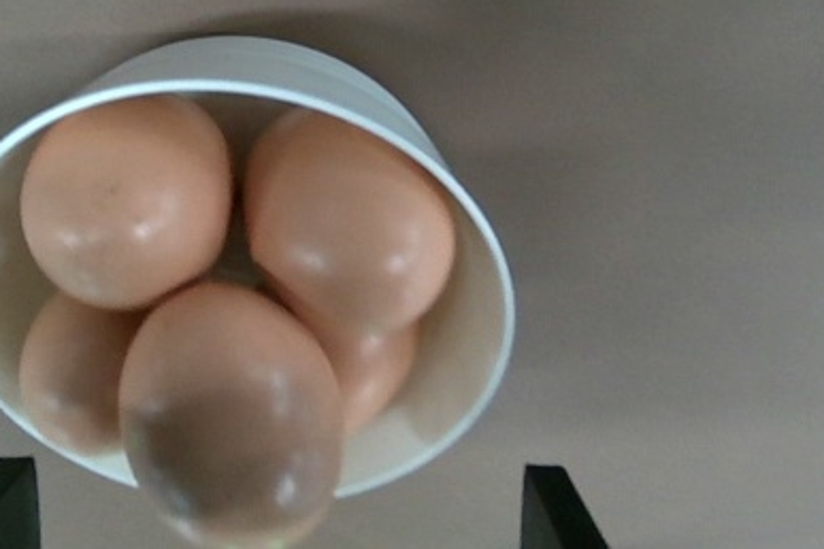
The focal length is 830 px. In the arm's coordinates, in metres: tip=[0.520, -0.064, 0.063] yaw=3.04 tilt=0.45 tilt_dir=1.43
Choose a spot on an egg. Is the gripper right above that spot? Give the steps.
Egg: at (231, 416)
Going straight down, the gripper lands at: (287, 479)
Gap right in the picture ≈ -0.009 m
Gap up in the picture ≈ 0.023 m
Picture right, in the arm's axes = (cos(yaw), sin(yaw)) = (cos(3.04), sin(3.04)) = (-0.995, 0.101)
Picture up, in the arm's axes = (-sin(yaw), cos(yaw)) = (-0.101, -0.995)
Move = gap right · picture right + gap up · picture up = -0.009 · (-0.995, 0.101) + 0.023 · (-0.101, -0.995) = (0.007, -0.024) m
New position = tip + move = (0.520, -0.064) + (0.007, -0.024) = (0.527, -0.088) m
Distance to move = √(0.007² + (-0.024)²) = 0.025 m
Lined up (within 0.02 m)? 0.025 ≥ 0.02, so no
